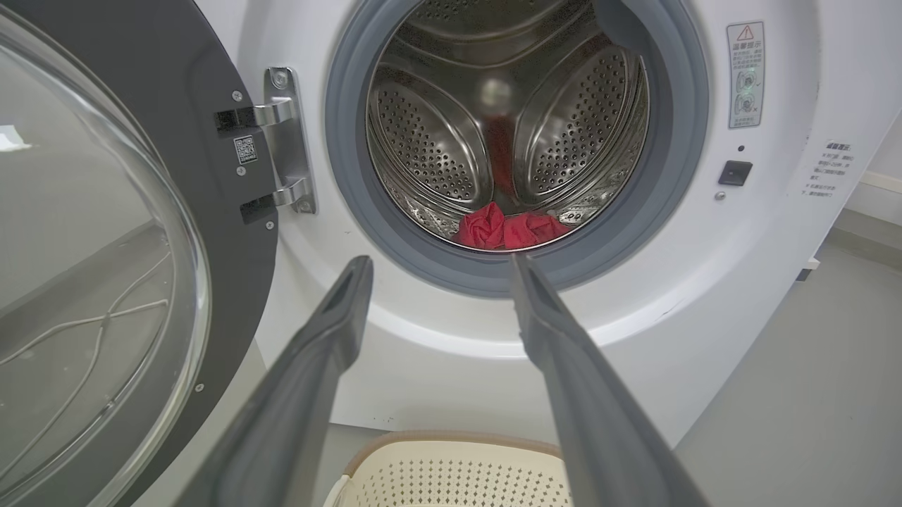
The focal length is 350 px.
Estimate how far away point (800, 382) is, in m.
0.69
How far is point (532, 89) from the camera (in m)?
0.65
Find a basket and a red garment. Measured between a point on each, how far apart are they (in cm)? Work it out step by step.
Basket: at (418, 467), depth ~ 45.5 cm
Red garment: at (480, 233), depth ~ 53.6 cm
Difference in the image plane ~ 32.4 cm
Depth difference = 53.6 - 45.5 = 8.1 cm
Total distance = sqrt(difference in the image plane**2 + depth difference**2) = sqrt(32.4**2 + 8.1**2) = 33.4 cm
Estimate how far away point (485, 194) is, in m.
0.76
